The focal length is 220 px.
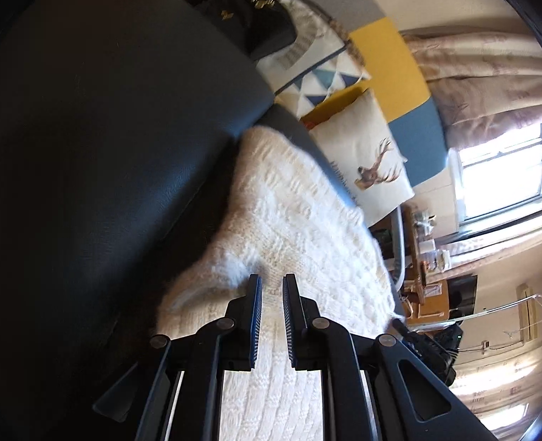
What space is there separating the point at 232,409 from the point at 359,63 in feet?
2.621

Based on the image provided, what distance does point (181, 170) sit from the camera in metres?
0.136

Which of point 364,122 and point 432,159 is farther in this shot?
point 432,159

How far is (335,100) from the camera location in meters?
0.649

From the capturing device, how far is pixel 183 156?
0.139m

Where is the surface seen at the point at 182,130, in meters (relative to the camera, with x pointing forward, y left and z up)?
(0.142, 0.065, 0.067)

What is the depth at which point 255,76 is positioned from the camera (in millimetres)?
241

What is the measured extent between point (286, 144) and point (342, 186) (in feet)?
0.608

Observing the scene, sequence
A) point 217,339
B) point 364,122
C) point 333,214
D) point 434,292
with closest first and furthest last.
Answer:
point 217,339, point 333,214, point 364,122, point 434,292

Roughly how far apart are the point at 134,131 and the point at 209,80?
4.13 inches

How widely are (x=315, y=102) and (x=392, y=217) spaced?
627mm

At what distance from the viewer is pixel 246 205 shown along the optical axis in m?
0.135

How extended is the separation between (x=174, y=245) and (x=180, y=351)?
6.7 cm

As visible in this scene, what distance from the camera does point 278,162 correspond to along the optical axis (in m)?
0.167

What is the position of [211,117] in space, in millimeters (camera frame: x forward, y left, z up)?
(168, 51, 88)

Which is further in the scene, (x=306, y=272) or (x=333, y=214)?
(x=333, y=214)

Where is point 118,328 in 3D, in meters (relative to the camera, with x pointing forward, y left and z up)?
(0.080, 0.078, -0.055)

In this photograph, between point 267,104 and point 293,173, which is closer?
point 293,173

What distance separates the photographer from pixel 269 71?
0.537 meters

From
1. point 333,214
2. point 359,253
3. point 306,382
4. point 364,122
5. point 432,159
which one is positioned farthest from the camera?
point 432,159

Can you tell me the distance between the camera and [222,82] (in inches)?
7.43

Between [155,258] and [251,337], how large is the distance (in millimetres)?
72

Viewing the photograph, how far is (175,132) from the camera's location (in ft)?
0.451
